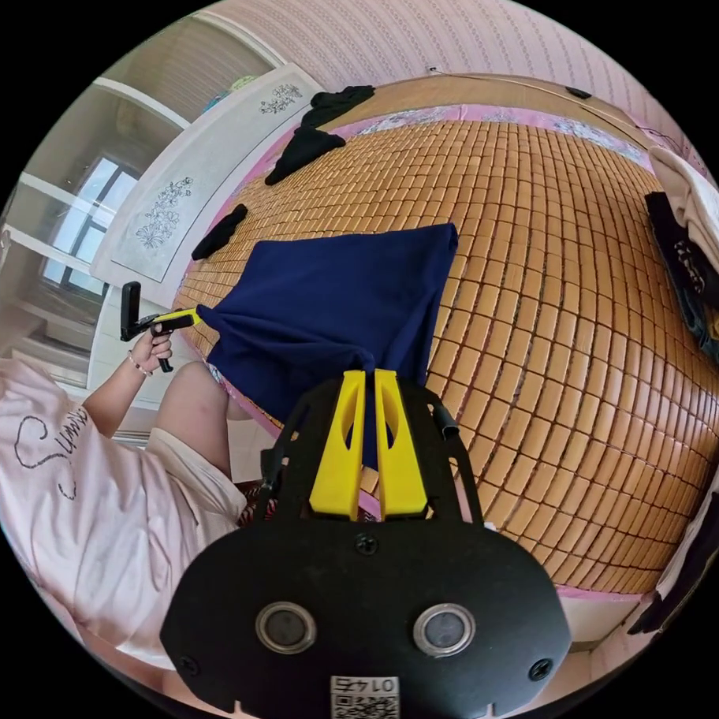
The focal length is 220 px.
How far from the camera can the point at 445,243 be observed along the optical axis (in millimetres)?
232

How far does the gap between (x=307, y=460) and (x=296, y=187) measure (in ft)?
2.418

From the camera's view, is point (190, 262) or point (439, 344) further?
point (190, 262)

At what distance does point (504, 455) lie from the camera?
0.176 metres

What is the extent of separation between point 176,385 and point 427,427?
2.002 ft

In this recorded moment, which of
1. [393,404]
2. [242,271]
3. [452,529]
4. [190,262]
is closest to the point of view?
[452,529]

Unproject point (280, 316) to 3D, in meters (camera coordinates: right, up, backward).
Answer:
(-0.128, 0.070, -0.341)

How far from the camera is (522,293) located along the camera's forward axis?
0.657 ft

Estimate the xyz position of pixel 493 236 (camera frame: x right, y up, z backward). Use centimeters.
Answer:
(17.3, 16.1, -23.1)

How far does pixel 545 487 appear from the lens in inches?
5.74

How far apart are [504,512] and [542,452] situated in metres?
0.070

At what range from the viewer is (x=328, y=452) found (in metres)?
0.072

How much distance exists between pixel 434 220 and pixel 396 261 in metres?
0.098

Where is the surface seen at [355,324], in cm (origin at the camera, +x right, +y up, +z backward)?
(-0.6, 4.5, -27.9)

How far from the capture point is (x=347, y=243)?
0.334 m

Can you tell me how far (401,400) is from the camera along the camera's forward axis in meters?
0.094

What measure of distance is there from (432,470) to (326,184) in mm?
623

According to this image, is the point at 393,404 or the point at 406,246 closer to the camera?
the point at 393,404

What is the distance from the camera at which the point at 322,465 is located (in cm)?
6.7

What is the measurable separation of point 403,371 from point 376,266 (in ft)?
0.510

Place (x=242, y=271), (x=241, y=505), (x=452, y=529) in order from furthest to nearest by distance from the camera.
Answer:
(x=242, y=271) → (x=241, y=505) → (x=452, y=529)

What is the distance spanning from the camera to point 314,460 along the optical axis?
69 millimetres

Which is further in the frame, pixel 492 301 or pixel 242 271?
pixel 242 271
